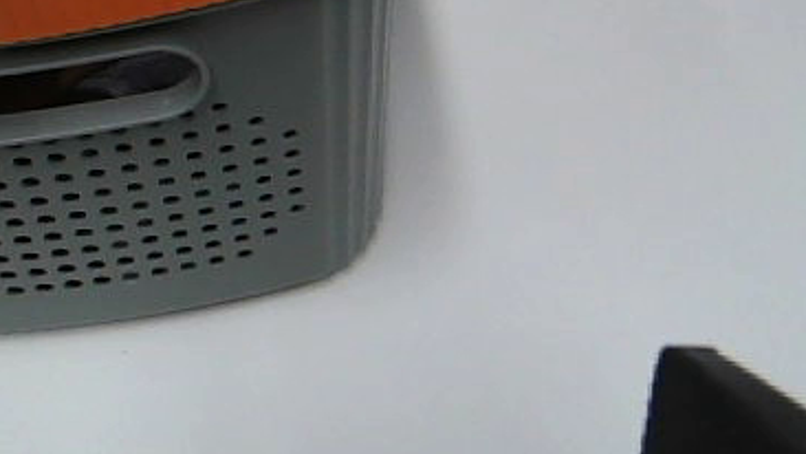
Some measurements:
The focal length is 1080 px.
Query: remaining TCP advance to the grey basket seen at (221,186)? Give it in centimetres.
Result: ~22.9 centimetres
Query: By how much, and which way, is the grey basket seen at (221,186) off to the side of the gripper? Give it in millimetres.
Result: 14 millimetres to the left
